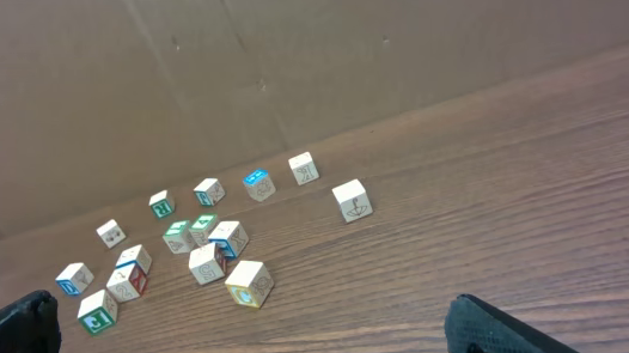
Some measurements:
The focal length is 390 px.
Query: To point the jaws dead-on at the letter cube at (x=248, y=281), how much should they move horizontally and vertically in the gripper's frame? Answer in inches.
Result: You'd move 1 in to the left and 7 in down.
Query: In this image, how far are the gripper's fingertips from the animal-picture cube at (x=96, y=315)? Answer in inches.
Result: It's 16 in.
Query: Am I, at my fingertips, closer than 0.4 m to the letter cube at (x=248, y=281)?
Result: yes
